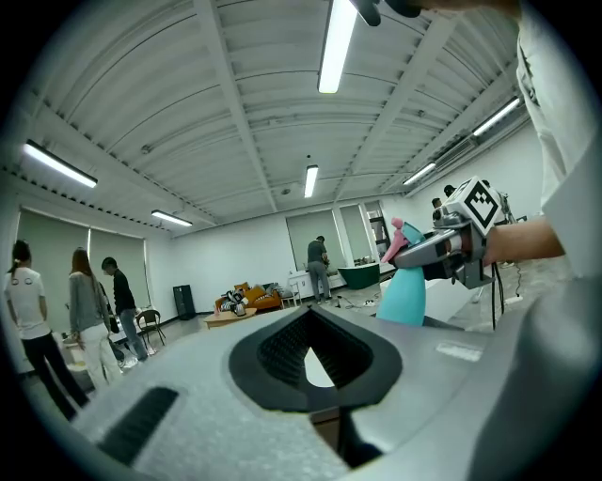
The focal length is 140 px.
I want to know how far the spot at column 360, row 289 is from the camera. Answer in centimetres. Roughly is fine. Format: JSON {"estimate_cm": 355}
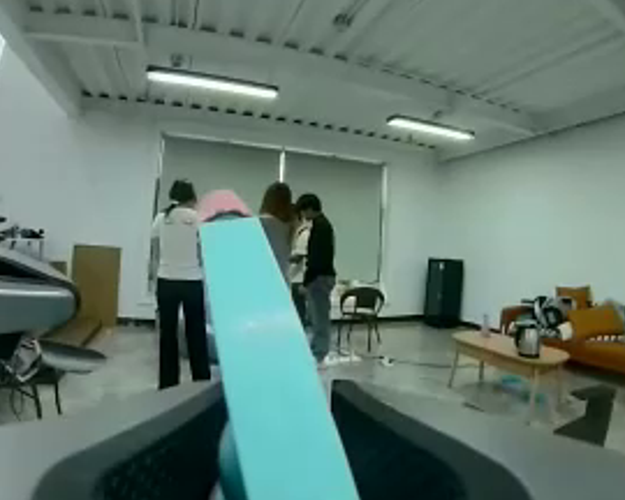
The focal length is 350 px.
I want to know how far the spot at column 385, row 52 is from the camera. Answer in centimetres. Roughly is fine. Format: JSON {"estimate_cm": 276}
